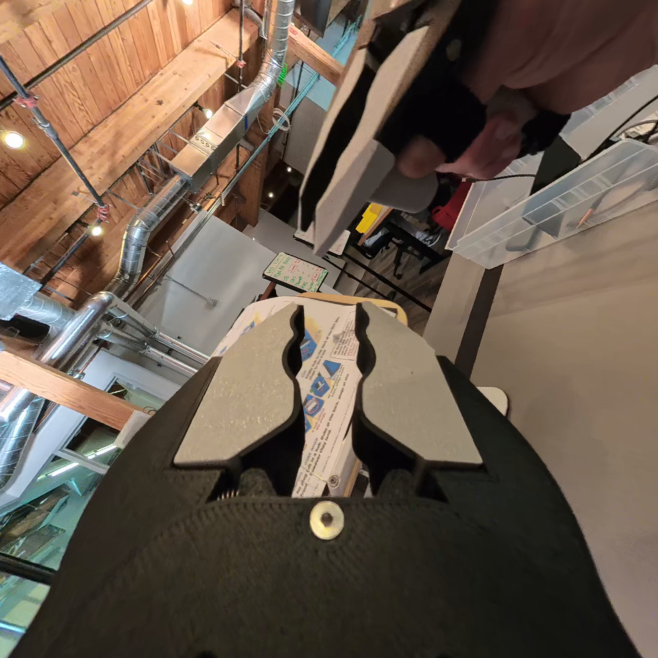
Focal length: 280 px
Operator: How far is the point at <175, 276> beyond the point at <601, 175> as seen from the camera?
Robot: 4.05 metres behind.
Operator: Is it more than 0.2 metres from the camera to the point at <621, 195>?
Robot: Yes
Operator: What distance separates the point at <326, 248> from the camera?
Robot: The depth is 0.16 metres.
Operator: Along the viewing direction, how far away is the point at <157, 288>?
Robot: 4.26 metres.
